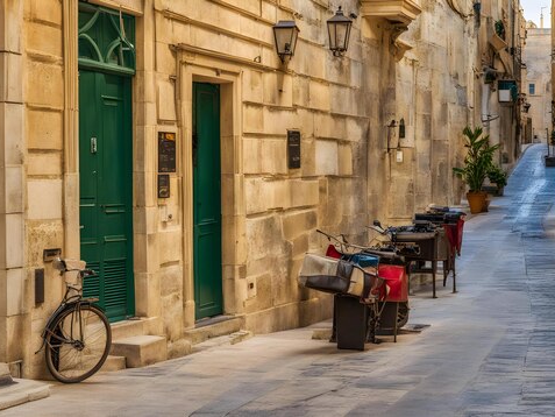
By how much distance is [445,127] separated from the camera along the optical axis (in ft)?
111

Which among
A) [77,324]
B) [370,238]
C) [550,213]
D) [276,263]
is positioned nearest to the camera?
[77,324]

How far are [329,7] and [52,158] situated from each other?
335 inches

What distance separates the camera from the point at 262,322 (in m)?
14.2

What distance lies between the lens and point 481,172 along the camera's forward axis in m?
37.0

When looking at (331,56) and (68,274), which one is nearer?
(68,274)

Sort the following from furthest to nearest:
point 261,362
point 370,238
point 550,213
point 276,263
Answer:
point 550,213 → point 370,238 → point 276,263 → point 261,362

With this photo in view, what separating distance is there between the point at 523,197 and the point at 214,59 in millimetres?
32973

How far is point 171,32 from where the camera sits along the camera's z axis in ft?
38.1

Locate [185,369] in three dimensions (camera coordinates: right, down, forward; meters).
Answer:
(-0.79, 1.39, 10.48)

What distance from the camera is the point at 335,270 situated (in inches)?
470

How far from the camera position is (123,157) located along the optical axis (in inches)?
430

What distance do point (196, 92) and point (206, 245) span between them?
1.64m

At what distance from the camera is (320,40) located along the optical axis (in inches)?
656

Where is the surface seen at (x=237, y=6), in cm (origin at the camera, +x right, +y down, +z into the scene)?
(-44, -223, 1344)

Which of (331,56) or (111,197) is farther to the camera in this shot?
(331,56)

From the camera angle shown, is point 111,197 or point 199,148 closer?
point 111,197

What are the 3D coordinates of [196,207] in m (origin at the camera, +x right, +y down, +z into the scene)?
(-0.86, -0.01, 12.77)

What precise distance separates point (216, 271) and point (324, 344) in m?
1.42

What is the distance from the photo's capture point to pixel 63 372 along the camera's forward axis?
9.37 metres

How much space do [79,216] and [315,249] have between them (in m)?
6.92

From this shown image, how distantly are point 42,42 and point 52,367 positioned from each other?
2472 millimetres

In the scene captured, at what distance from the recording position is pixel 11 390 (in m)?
8.43
